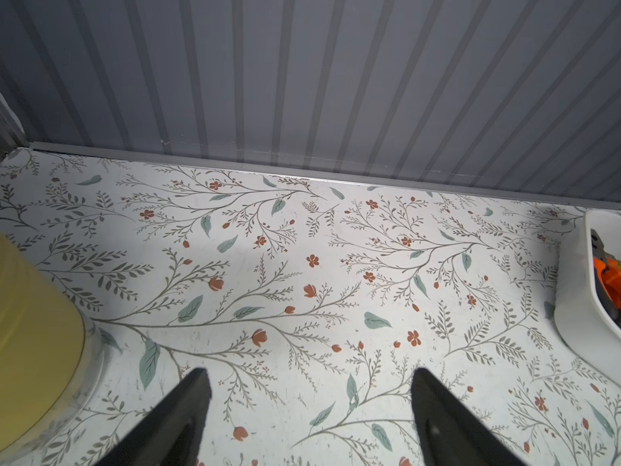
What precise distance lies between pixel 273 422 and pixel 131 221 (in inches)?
10.39

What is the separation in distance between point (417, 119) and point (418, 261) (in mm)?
210

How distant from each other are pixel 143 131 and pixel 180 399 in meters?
0.427

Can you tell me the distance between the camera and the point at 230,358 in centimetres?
25.0

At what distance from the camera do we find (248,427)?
221 mm

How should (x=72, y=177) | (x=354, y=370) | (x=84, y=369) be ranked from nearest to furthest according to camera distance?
(x=84, y=369) < (x=354, y=370) < (x=72, y=177)

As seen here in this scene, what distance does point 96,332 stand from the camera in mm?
222

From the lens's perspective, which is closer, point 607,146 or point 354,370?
point 354,370

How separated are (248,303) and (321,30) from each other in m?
0.314

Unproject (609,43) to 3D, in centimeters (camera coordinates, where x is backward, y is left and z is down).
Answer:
(-35.1, -40.0, -23.7)

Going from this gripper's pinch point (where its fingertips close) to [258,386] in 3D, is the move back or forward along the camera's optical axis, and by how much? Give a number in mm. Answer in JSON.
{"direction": "forward", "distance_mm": 145}

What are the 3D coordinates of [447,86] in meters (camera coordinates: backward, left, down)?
(-0.378, -0.197, -0.198)

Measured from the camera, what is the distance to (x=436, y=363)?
0.938ft

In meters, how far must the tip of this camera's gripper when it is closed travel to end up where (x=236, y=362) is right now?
0.180

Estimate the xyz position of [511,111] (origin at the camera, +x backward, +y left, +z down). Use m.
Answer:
(-0.415, -0.317, -0.180)

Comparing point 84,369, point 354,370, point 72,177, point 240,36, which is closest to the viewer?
point 84,369

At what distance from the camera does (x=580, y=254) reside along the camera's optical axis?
347mm

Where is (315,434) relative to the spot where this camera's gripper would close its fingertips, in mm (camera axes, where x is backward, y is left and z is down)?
(-132, -5, 114)

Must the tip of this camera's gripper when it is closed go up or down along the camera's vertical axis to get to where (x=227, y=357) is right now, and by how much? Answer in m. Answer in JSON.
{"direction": "down", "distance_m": 0.061}

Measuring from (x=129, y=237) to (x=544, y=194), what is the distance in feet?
2.505

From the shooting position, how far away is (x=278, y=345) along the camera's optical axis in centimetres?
26.5

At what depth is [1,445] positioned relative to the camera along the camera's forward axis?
15.3 cm

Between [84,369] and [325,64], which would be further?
[325,64]

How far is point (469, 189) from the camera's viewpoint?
1.635 ft

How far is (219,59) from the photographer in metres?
0.330

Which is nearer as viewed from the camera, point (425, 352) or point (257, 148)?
point (425, 352)

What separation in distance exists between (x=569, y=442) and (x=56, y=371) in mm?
446
